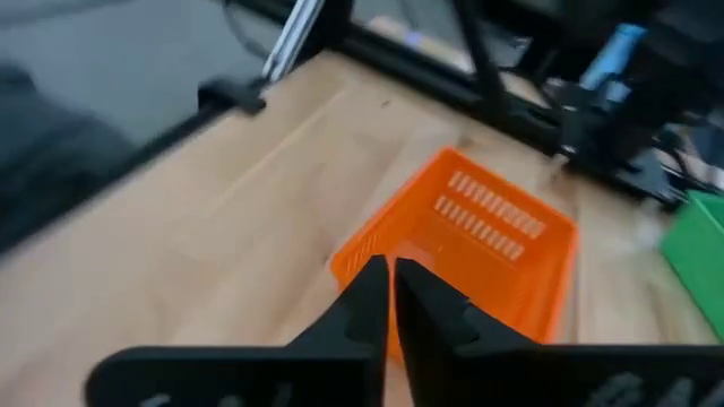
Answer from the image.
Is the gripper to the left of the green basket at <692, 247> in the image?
Yep
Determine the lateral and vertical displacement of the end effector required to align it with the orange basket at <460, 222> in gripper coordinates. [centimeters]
right: 6.9, then down: 5.9
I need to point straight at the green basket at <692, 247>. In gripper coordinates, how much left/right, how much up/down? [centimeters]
right: 28.2, then down: 9.1
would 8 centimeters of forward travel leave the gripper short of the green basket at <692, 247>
Yep
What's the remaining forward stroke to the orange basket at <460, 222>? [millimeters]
175
